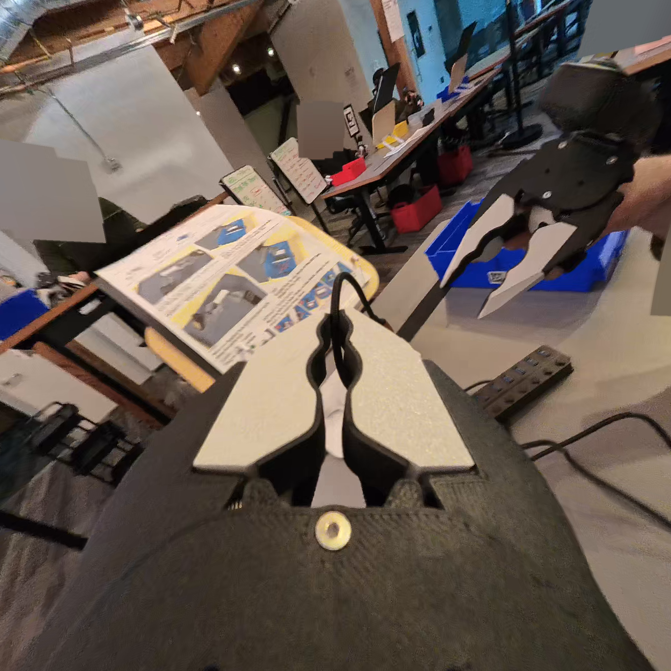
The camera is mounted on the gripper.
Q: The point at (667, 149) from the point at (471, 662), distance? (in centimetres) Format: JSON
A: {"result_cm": 216}
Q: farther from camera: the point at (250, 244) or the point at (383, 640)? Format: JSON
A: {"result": "point at (250, 244)"}
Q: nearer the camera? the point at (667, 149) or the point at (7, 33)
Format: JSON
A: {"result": "point at (667, 149)"}
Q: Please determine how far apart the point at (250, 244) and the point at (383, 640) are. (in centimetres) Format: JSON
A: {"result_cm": 52}
